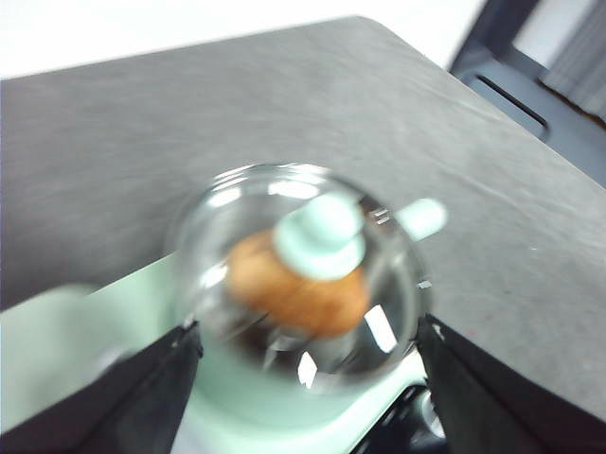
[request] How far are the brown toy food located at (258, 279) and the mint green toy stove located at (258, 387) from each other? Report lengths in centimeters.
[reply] 6.2
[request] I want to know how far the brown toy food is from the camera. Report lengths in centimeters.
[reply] 25.3
